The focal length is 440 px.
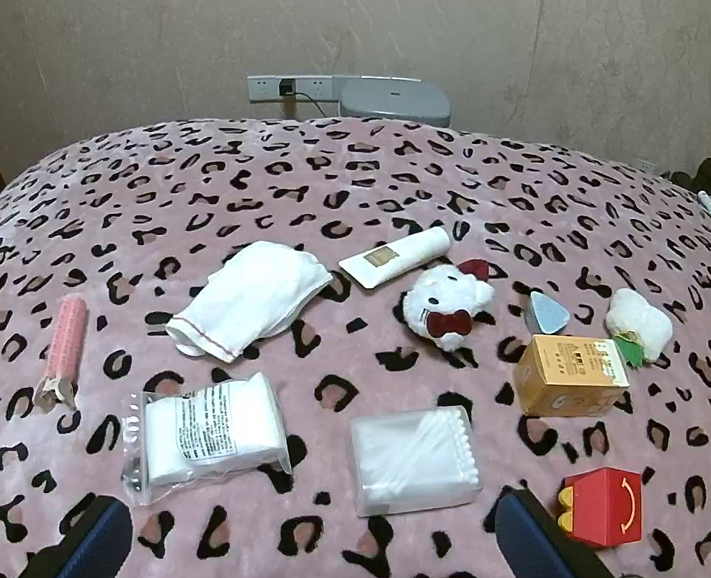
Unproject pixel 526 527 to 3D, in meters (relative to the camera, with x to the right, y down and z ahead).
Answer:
(0.042, 0.054, 0.088)

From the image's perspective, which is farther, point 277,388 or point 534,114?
point 534,114

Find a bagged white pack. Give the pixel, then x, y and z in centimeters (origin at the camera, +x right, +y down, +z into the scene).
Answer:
[204, 432], at (-9.3, 8.7, 25.2)

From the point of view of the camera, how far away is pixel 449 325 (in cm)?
32.2

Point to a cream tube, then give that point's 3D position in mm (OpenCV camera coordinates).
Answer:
(395, 255), at (35, -30, 390)

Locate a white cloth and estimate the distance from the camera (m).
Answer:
(249, 300), 0.334 m

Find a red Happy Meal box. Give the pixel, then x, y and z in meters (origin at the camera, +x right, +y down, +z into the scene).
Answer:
(604, 507), at (0.162, 0.128, 0.224)

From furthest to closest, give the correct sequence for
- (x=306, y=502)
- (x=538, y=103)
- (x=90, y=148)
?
(x=538, y=103)
(x=90, y=148)
(x=306, y=502)

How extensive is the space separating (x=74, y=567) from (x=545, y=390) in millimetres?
299

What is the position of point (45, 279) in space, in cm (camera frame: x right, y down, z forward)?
(-32.0, -2.4, 38.4)

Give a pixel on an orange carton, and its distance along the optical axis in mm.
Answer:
(569, 376), 291 mm

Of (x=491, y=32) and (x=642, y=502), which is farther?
(x=491, y=32)

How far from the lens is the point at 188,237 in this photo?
1.425 ft

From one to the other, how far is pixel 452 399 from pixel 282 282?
0.517ft

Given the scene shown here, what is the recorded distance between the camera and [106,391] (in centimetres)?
30.2

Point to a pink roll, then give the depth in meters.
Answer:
(66, 339), 0.314 meters

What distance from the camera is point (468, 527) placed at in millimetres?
249

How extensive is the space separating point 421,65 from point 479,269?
1007 mm

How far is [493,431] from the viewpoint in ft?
0.98

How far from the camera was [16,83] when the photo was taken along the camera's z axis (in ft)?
3.74

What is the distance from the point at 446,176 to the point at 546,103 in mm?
898

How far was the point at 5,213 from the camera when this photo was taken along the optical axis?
50.3 centimetres

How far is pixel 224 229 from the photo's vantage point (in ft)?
1.47
